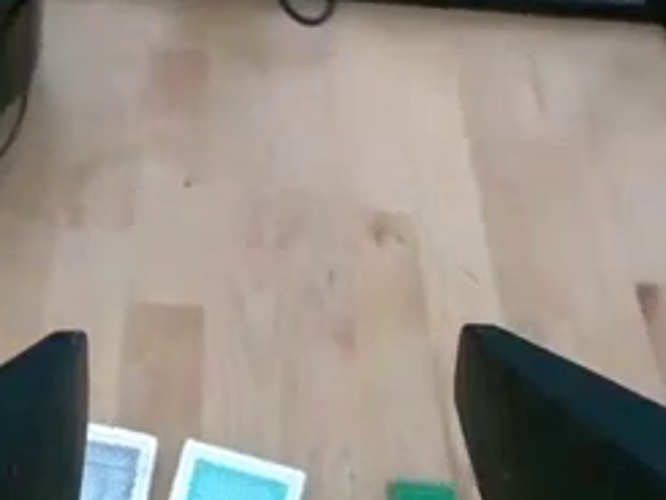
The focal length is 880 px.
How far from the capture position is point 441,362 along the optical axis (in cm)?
55.3

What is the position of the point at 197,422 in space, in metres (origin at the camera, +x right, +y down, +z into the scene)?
(-0.078, 0.097, 0.497)

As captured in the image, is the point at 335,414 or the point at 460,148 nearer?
the point at 335,414

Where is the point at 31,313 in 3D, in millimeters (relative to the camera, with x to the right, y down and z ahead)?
(-180, 39, 508)

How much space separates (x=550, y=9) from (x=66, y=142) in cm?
40.9

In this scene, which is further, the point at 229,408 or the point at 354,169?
the point at 354,169

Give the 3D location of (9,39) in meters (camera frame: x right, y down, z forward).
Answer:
(-0.195, -0.127, 0.504)

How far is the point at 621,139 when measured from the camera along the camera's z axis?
68.4cm

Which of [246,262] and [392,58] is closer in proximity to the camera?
[246,262]

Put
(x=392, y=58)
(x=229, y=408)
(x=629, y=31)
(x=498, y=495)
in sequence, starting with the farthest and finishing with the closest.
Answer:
(x=629, y=31)
(x=392, y=58)
(x=229, y=408)
(x=498, y=495)

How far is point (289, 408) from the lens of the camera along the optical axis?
514 millimetres

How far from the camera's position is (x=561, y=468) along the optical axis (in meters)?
0.086

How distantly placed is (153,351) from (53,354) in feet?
1.410

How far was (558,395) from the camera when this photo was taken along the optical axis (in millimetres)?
88

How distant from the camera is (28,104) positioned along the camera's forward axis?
1.935 ft

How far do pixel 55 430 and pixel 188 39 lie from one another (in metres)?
0.600

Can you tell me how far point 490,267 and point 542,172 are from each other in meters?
0.096

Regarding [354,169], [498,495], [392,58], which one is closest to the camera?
[498,495]

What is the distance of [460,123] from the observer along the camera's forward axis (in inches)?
26.01

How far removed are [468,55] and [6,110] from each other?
0.356m

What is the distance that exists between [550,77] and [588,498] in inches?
25.94

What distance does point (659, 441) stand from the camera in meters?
0.079

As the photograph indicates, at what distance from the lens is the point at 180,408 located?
49.9 cm
